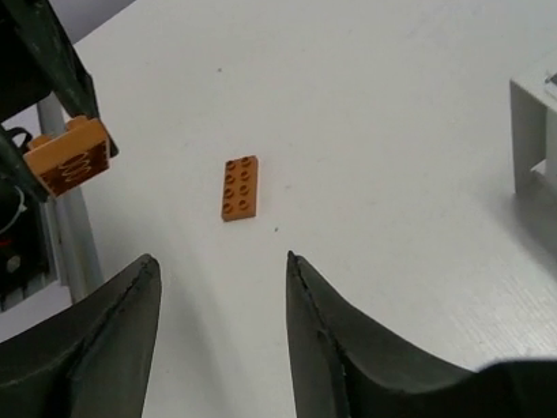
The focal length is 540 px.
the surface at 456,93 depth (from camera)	47.5cm
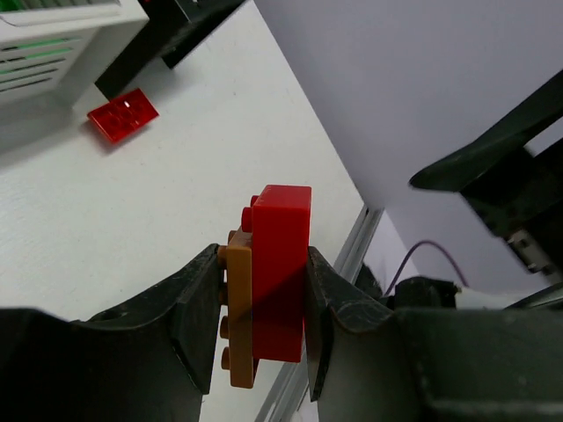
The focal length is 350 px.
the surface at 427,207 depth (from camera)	71.4cm
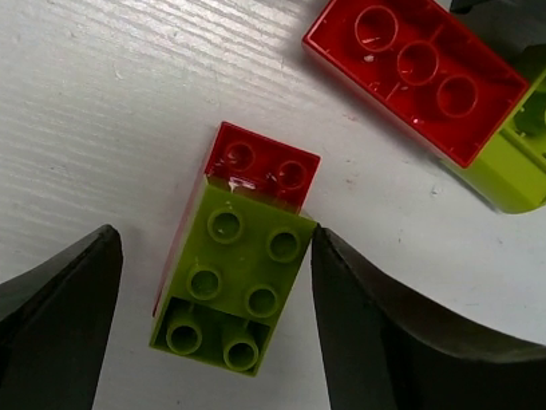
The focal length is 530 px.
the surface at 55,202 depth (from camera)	16.6cm
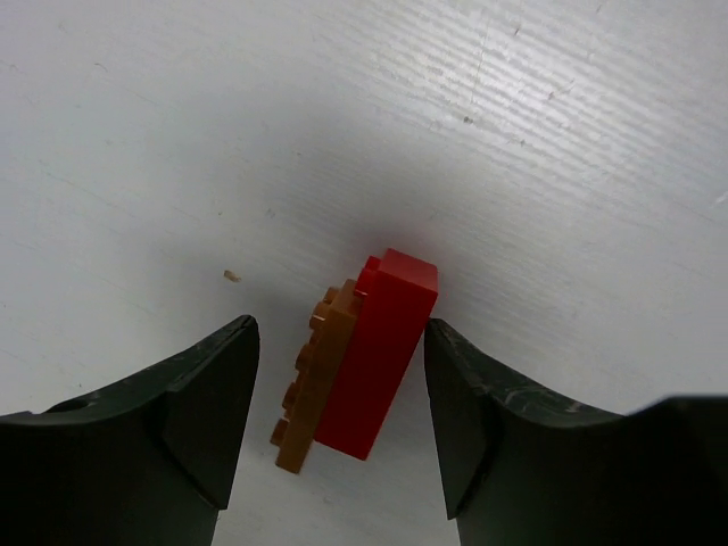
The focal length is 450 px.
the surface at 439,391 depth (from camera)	11.7cm
